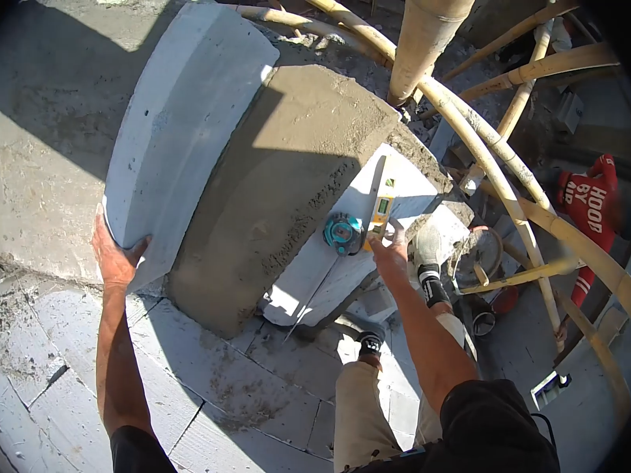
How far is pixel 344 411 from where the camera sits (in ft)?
1.596

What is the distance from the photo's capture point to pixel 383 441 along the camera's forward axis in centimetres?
40.8

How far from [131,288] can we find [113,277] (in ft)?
0.491

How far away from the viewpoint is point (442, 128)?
194.6cm

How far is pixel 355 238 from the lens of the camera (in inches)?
21.44

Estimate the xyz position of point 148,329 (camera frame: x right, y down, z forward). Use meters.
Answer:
(-0.459, 0.256, 0.516)

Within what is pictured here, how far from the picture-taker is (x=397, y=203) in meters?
0.529

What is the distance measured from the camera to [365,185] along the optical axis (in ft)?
1.753

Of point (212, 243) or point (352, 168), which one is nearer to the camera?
point (352, 168)

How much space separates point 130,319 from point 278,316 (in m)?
0.448

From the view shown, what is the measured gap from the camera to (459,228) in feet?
2.454

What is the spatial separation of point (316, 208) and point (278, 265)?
150 mm

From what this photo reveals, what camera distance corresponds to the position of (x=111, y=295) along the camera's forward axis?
295 millimetres

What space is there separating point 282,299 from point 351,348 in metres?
0.452

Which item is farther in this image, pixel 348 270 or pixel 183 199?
pixel 348 270

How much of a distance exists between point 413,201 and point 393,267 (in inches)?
7.92

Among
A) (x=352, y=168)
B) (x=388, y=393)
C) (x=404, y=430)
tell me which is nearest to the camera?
(x=352, y=168)

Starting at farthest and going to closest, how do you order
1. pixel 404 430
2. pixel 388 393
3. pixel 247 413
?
pixel 388 393 → pixel 404 430 → pixel 247 413

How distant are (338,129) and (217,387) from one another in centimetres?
66.8

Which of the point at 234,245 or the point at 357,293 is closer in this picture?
the point at 234,245

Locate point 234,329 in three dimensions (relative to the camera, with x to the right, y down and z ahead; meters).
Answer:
(-0.227, 0.262, 0.618)

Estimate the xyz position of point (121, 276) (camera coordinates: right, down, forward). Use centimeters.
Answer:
(-34.0, 6.6, 32.0)

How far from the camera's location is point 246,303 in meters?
0.562
